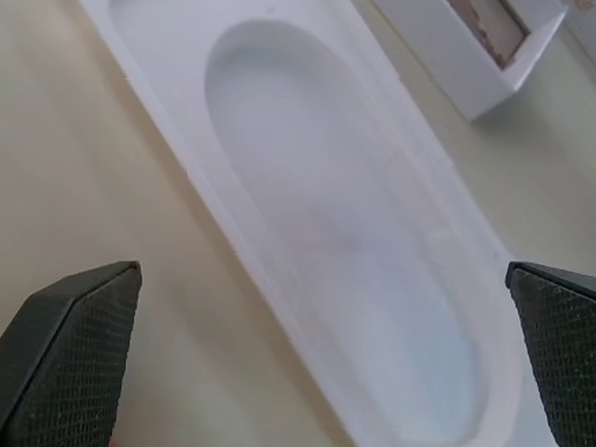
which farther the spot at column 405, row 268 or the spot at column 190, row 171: spot at column 405, row 268
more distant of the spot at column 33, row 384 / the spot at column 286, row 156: spot at column 286, row 156
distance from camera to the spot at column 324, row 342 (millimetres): 129
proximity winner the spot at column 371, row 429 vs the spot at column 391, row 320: spot at column 371, row 429
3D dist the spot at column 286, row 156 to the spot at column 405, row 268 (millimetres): 50
